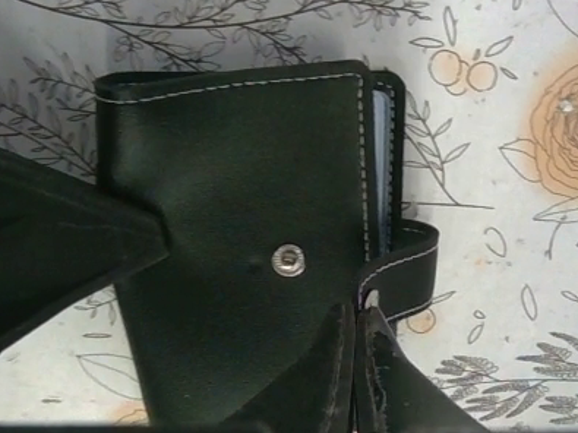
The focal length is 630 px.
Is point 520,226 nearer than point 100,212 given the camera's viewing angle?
No

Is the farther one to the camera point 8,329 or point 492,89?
point 492,89

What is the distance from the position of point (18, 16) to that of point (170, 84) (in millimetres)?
46

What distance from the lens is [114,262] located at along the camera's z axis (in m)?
0.165

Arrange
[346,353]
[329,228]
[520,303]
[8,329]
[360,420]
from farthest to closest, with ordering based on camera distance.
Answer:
1. [520,303]
2. [329,228]
3. [8,329]
4. [346,353]
5. [360,420]

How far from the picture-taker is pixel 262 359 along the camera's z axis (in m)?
0.179

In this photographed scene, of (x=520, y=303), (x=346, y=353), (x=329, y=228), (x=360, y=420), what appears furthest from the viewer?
(x=520, y=303)

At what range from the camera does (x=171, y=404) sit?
18.6cm

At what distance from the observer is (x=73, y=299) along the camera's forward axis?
0.520 feet

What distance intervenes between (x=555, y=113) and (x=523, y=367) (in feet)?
0.277

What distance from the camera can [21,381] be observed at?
0.665 feet

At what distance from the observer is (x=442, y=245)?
18.7cm

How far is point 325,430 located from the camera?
0.076 m

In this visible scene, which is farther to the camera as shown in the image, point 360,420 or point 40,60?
point 40,60

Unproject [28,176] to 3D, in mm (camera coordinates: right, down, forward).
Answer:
(-57, -9, 146)

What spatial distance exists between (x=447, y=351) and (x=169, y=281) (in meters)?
0.090

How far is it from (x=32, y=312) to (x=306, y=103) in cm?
8.1

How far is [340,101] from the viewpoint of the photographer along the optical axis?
0.518ft

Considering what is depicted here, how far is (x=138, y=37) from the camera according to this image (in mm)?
169

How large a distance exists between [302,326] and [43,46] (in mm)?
99

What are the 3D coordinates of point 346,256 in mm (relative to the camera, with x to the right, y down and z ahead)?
(16, 11, 171)

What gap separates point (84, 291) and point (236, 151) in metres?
0.051

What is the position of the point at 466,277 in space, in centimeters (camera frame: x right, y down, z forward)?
(5.5, 1.9, 19.0)
